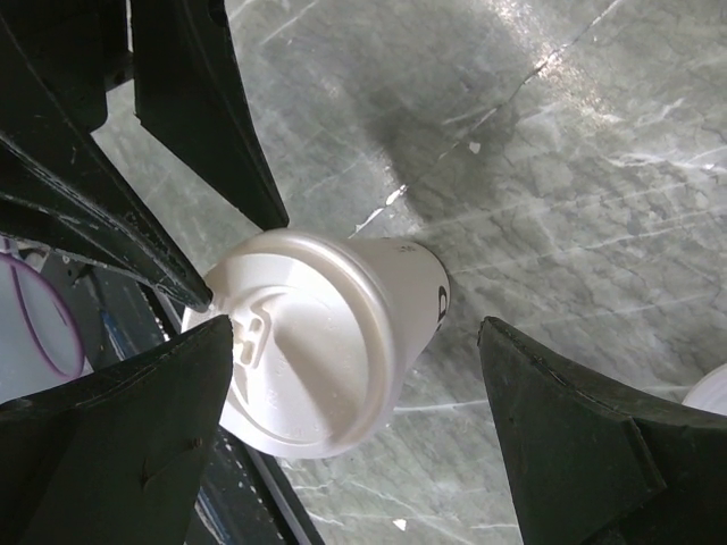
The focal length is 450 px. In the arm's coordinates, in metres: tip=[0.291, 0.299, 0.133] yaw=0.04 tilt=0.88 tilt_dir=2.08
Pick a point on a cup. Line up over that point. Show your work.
Cup: pixel (334, 317)
Spot straight below the gripper: (355, 325)
Offset right in the picture ≈ -0.007 m
Offset up in the picture ≈ 0.002 m
Picture right, in the arm's axes = (cos(yaw), sin(yaw)) = (cos(0.04), sin(0.04)) = (0.999, 0.040)
Picture up, in the arm's axes = (-sin(yaw), cos(yaw)) = (-0.040, 0.999)
Move = offset right * picture right + offset up * picture up = -0.007 * (0.999, 0.040) + 0.002 * (-0.040, 0.999) = (-0.007, 0.002) m
Target = tip + move = (0.291, 0.299) + (-0.007, 0.002) = (0.284, 0.301) m
Length of the move = sqrt((-0.007)^2 + 0.002^2) = 0.007 m
Lined up before the move (within 0.02 m)? 0.007 < 0.02, so yes
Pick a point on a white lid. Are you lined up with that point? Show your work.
White lid: pixel (708, 396)
Spot straight below the gripper: (355, 325)
Offset right in the picture ≈ 0.114 m
Offset up in the picture ≈ -0.043 m
Picture right, in the arm's axes = (cos(yaw), sin(yaw)) = (cos(0.04), sin(0.04)) = (0.999, 0.040)
Picture up, in the arm's axes = (-sin(yaw), cos(yaw)) = (-0.040, 0.999)
Move = offset right * picture right + offset up * picture up = 0.114 * (0.999, 0.040) + (-0.043) * (-0.040, 0.999) = (0.116, -0.038) m
Target = tip + move = (0.291, 0.299) + (0.116, -0.038) = (0.407, 0.261) m
Length of the move = sqrt(0.116^2 + (-0.038)^2) = 0.122 m
Lined up (within 0.02 m)? 0.122 >= 0.02, so no
